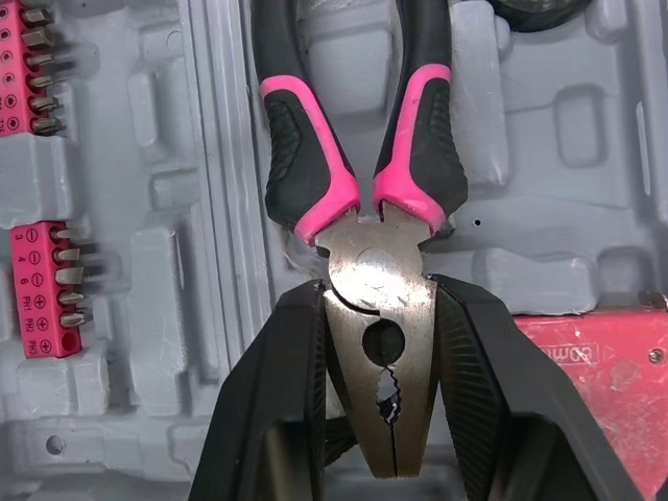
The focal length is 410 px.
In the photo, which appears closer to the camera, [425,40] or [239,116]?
[425,40]

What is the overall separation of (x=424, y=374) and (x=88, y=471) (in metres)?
0.134

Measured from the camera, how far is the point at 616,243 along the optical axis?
11.6 centimetres

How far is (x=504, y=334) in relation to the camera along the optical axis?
69mm

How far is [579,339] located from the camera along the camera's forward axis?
10.9cm

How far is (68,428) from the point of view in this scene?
147mm

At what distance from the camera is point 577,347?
0.358 ft

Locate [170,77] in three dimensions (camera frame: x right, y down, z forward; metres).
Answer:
(-0.057, -0.058, 0.138)

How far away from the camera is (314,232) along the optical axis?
0.090m

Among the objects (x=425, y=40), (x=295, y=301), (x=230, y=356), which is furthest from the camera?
(x=230, y=356)

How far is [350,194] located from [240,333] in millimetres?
62

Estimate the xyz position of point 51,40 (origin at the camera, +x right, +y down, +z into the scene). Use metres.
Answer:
(-0.102, -0.075, 0.145)

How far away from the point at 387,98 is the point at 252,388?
0.099m

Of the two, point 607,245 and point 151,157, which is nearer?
point 607,245

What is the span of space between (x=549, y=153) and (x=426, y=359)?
74 millimetres

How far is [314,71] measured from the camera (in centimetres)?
13.3

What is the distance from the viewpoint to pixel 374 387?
0.287 feet

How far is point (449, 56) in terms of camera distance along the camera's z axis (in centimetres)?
10.8

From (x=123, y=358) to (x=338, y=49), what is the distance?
12.6cm

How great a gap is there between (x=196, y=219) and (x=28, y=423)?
103 millimetres

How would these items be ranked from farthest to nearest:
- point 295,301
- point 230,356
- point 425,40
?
point 230,356 → point 425,40 → point 295,301

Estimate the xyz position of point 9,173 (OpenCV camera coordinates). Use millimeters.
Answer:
(-111, -26, 137)

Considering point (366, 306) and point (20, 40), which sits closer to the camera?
point (366, 306)
